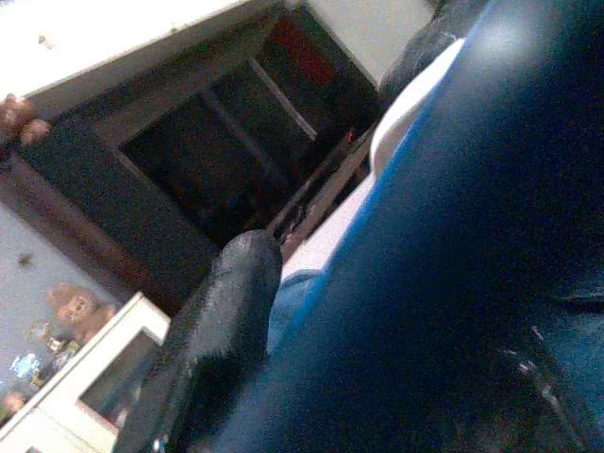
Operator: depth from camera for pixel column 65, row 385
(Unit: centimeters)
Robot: about 102.8 cm
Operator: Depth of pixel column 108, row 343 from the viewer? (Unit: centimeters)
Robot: about 110.5 cm
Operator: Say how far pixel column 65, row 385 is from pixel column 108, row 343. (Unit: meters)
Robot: about 0.141 m
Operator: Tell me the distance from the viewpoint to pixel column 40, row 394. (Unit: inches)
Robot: about 39.4 in
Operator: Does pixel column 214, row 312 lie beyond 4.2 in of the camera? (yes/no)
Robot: no
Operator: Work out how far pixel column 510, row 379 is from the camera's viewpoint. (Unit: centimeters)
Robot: about 6.1 cm
